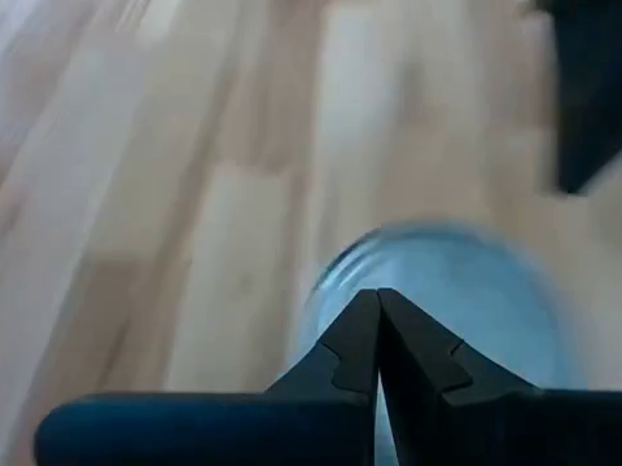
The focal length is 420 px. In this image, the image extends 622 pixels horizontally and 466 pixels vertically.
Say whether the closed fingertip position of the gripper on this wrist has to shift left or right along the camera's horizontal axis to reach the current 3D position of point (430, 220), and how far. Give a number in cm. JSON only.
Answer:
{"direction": "right", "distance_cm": 3.6}

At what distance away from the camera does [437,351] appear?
0.227ft

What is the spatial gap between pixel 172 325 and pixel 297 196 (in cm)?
7.5

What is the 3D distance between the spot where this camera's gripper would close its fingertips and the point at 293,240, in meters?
0.078

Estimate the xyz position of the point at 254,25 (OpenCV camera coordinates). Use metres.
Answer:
(-0.033, -0.122, 0.250)

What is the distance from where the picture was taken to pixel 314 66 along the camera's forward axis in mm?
234

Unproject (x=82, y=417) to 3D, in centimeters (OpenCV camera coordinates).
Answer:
(-1.9, 1.5, 3.6)

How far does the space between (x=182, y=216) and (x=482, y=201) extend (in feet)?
0.448

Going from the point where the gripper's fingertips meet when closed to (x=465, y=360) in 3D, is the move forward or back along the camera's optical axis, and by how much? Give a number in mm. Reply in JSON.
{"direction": "back", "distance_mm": 43}

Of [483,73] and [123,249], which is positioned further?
[483,73]

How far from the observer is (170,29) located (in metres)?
0.245

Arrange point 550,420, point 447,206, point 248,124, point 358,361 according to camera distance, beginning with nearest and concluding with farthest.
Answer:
point 550,420
point 358,361
point 447,206
point 248,124

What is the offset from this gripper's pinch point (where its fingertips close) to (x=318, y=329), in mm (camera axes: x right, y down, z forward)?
(-15, 17, 53)

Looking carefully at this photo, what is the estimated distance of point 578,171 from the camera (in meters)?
0.159

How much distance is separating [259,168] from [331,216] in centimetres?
4.1

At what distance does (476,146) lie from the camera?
0.209m

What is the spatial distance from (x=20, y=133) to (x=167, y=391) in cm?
14.3

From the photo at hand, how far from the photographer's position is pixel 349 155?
0.668 ft

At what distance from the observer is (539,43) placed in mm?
252

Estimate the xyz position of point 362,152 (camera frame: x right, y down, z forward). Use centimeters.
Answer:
(2.5, -4.0, 20.5)

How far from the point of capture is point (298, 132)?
0.687 feet

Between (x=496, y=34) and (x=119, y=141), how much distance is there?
22.8 cm

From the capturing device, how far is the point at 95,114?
0.212 metres

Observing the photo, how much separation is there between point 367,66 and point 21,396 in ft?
0.711

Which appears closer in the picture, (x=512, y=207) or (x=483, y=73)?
(x=512, y=207)

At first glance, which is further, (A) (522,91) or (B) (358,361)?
(A) (522,91)

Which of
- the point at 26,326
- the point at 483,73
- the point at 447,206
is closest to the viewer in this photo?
the point at 26,326
